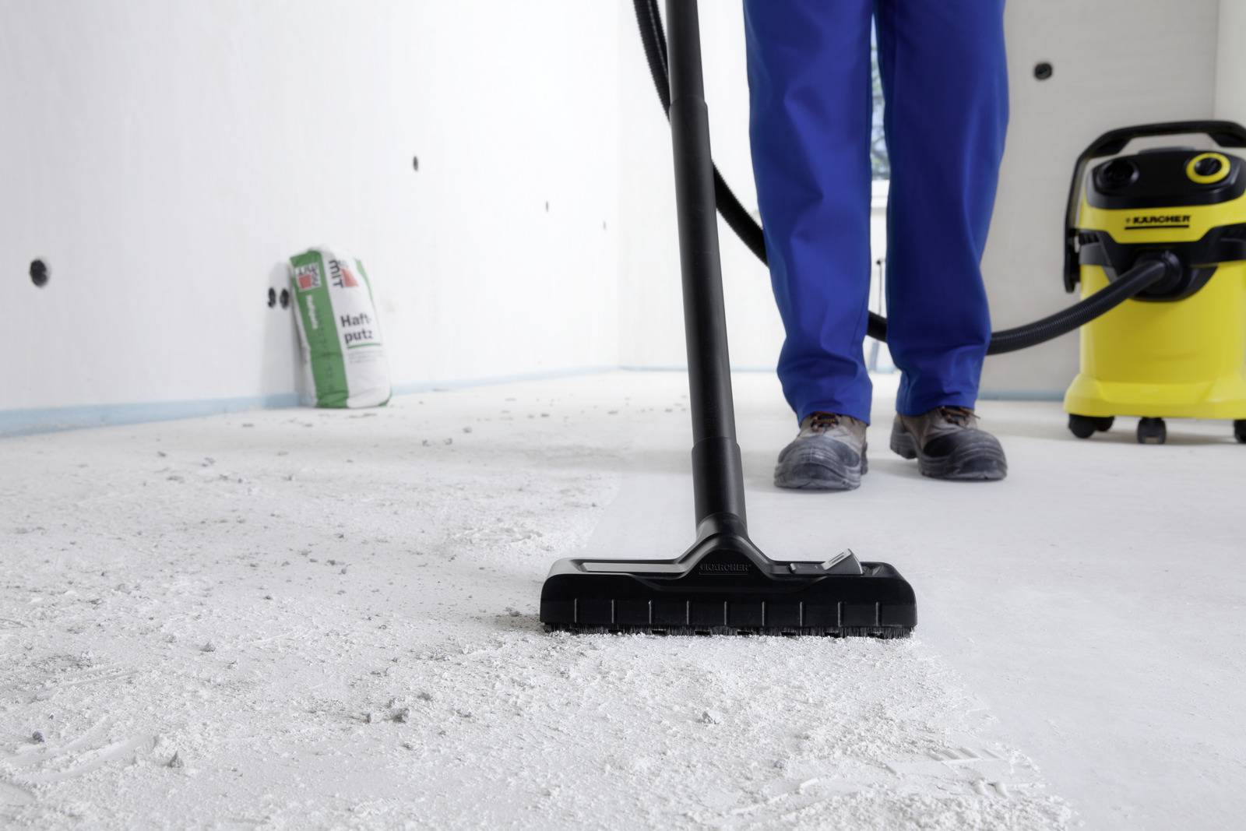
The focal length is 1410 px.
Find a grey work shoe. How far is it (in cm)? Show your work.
Location: (950, 445)
Opposite edges: (892, 426), (1007, 463)
Size in pixels = √((1007 − 892)² + (463 − 426)²) = 121 px
Actual size ≈ 19.3 cm
Distance from the camera = focal length × actual size ÷ size in pixels = 1410 × 19.3 ÷ 121 = 224.9 cm
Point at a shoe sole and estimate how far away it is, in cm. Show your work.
Location: (956, 466)
Opposite edges: (891, 448), (1007, 467)
Size in pixels = √((1007 − 891)² + (467 − 448)²) = 118 px
Actual size ≈ 18.4 cm
Distance from the camera = focal length × actual size ÷ size in pixels = 1410 × 18.4 ÷ 118 = 219.9 cm
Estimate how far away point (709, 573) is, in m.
1.389
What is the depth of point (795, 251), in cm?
222.5
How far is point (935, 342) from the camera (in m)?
2.319
